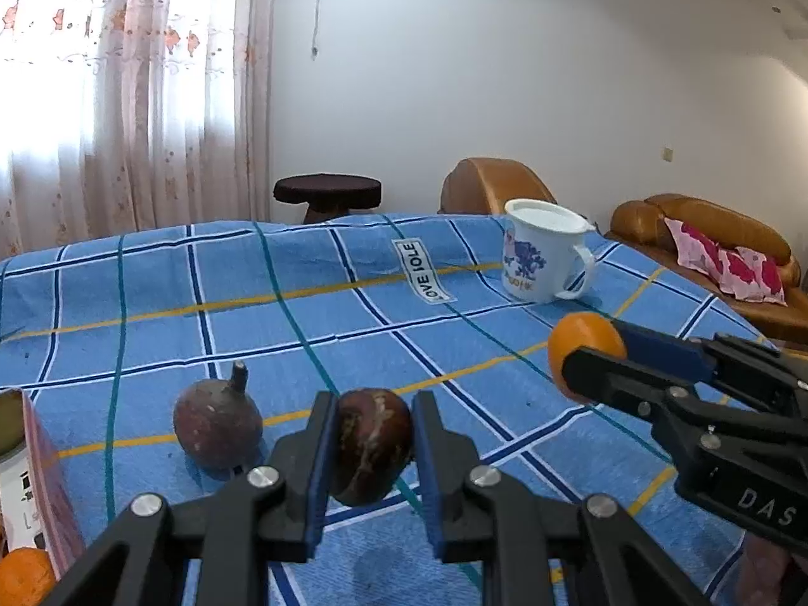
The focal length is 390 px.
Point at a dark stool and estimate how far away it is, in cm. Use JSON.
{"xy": [328, 193], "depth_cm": 197.1}
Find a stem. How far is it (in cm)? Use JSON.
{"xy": [239, 378], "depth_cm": 18.7}
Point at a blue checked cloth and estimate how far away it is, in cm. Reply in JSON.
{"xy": [163, 302], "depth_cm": 32.9}
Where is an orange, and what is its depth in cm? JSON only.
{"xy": [584, 343], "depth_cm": 14.0}
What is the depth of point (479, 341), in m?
0.324
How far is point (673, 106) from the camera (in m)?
1.918
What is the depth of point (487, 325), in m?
0.352
